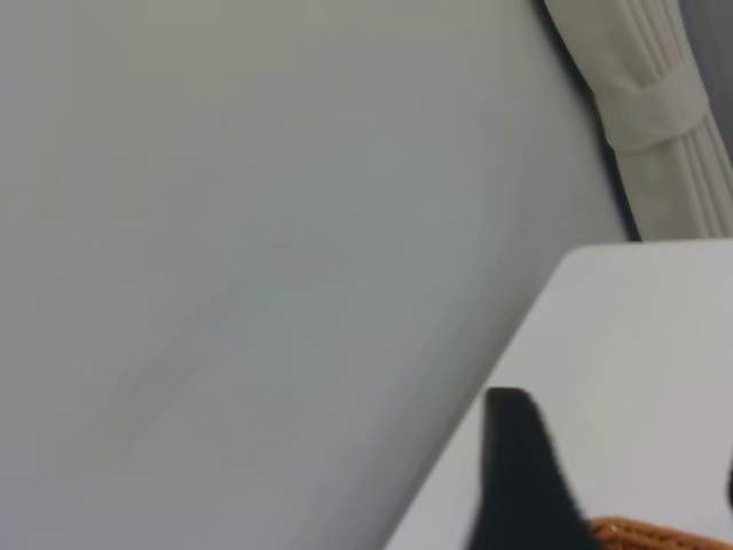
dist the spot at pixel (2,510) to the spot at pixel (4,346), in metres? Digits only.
0.073

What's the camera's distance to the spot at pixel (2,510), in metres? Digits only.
0.314

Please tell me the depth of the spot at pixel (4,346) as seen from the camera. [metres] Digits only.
0.315

